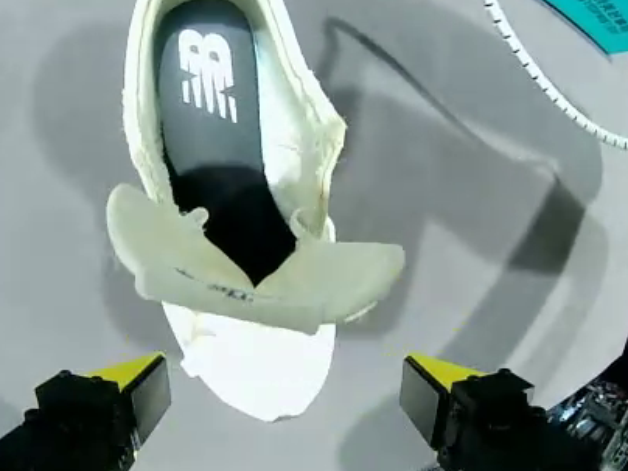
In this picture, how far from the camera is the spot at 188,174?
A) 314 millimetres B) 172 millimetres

B

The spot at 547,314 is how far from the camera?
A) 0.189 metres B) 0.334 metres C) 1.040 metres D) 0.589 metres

B

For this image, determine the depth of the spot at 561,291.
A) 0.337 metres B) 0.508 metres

A

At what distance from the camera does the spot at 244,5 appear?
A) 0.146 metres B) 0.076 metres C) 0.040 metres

A

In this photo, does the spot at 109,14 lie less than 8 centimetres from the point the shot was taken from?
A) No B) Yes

A

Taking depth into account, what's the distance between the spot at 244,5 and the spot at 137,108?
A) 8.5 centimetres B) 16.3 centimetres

A

